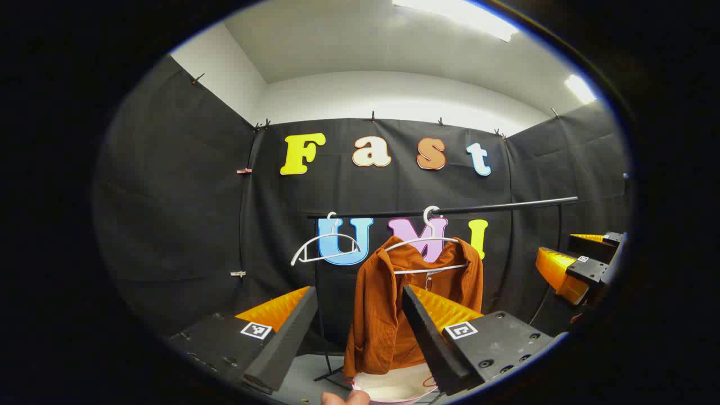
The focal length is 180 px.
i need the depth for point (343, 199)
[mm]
Close to 1024 mm.
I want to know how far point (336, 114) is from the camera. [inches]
About 47.5 in from the camera.
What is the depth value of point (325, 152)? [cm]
107.1 cm.
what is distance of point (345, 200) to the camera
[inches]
Its depth is about 40.3 in.
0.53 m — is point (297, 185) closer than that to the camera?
No
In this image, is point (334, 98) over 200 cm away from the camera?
No
